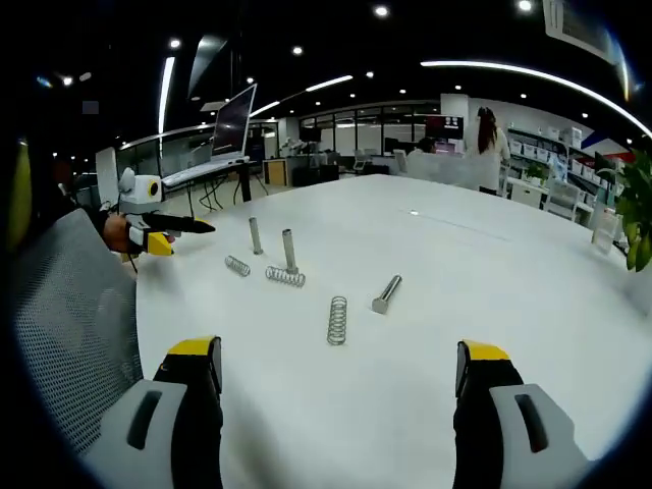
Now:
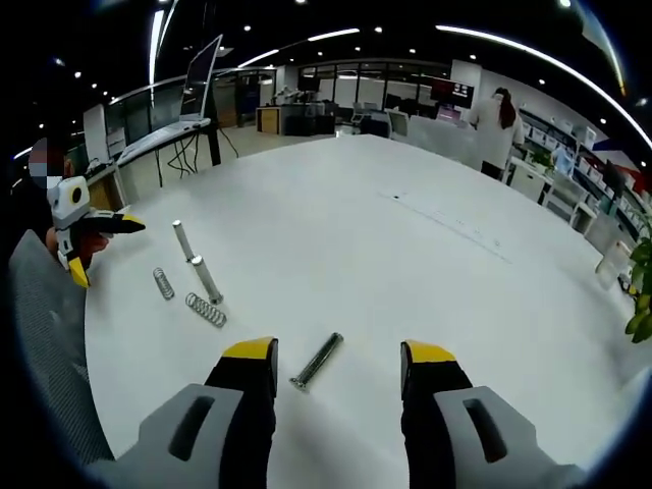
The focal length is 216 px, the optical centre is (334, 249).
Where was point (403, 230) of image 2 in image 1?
[423, 228]
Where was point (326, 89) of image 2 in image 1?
[327, 139]
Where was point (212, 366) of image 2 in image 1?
[299, 310]
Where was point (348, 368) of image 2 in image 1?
[410, 297]
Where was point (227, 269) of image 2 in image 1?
[295, 255]
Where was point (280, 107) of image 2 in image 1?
[286, 159]
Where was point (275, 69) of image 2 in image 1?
[277, 122]
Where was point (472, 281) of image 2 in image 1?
[482, 251]
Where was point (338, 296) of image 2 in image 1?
[389, 262]
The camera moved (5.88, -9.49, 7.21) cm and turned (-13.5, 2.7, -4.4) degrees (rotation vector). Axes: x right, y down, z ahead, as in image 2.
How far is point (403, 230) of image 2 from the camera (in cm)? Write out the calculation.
In image 1: (423, 228)
Lens distortion: small
Corrected for the turn = (423, 228) rotated by (13.5, -2.7, 4.4) degrees = (419, 182)
Parallax in y = 182 - 230 = -48 px
Pixels from centre = 182 - 249 = -67 px
Depth = (focal length · move down - pixels from centre · move ahead) / parallax = (216 · (-9.49) - (-67) · 7.21) / (-48) = (-2049.84 - (-483.07)) / (-48) = -1566.77 / (-48) = 32.6 cm
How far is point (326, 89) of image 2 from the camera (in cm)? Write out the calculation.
In image 1: (327, 139)
Lens distortion: too large to triangulate
Depth by eye ≈ 500.3 cm
